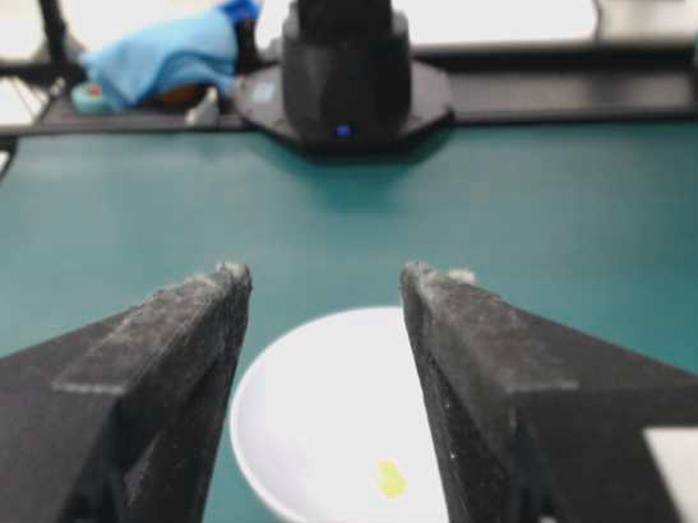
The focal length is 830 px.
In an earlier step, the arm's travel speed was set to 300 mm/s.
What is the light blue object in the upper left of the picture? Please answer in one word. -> Cloth
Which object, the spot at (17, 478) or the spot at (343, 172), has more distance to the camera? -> The spot at (343, 172).
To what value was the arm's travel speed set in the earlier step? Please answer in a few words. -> 300 mm/s
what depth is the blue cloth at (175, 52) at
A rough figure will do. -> Approx. 770 mm.
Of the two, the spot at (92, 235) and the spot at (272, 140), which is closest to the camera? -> The spot at (92, 235).
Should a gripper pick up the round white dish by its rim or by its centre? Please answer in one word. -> Rim
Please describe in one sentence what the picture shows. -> Two dark gripper fingers extend over a teal surface towards a round white dish with a small yellow item on it, while a dark piece of equipment stands in the background.
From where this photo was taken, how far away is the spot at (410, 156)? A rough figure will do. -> Approx. 722 mm.
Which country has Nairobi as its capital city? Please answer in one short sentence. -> Nairobi is the capital of Kenya.
